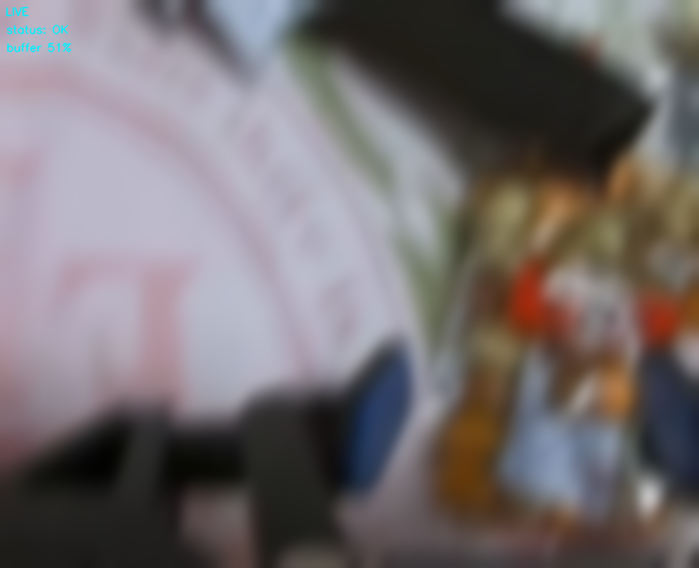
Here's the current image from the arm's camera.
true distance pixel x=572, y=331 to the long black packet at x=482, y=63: 9.7 cm
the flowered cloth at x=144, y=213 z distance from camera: 21.4 cm
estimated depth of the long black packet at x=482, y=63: 23.7 cm
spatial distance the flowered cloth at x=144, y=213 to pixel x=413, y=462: 10.9 cm
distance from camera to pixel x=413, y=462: 21.2 cm
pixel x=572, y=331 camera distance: 21.4 cm
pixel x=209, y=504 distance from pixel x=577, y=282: 13.0 cm
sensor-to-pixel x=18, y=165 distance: 20.5 cm
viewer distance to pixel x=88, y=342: 19.6 cm
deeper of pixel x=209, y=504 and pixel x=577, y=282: pixel x=577, y=282
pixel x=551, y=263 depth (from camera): 22.2 cm
